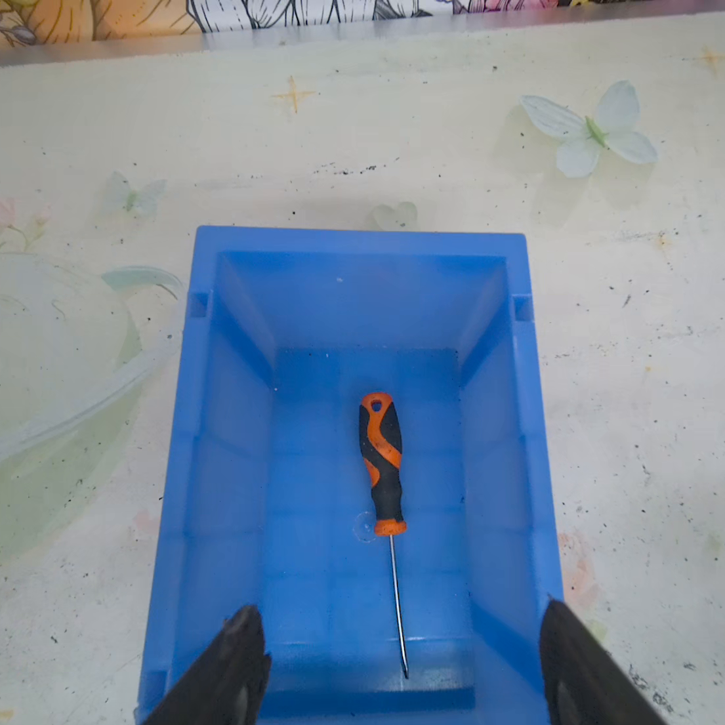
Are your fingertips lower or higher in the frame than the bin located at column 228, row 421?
lower
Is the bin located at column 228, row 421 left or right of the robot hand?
left
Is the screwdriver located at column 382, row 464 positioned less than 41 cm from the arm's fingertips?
yes
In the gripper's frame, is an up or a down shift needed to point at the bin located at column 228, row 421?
down
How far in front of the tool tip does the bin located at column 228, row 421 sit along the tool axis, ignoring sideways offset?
11.9 cm
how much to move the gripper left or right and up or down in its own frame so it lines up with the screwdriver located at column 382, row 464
left: 1.2 cm / down: 7.3 cm
